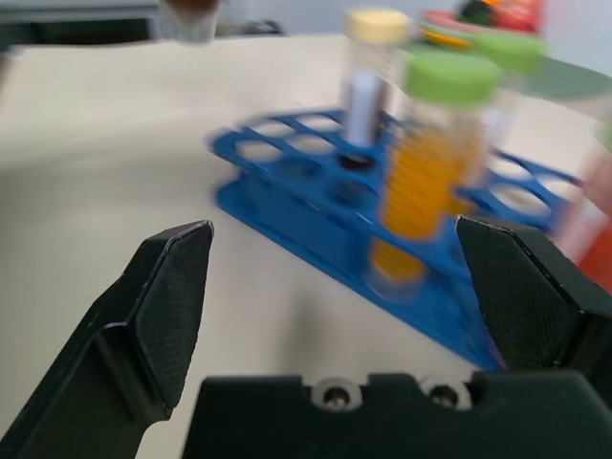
the green cap at (443, 78) width, estimated: 3 cm
the green cap at (443, 78) camera depth: 13 cm
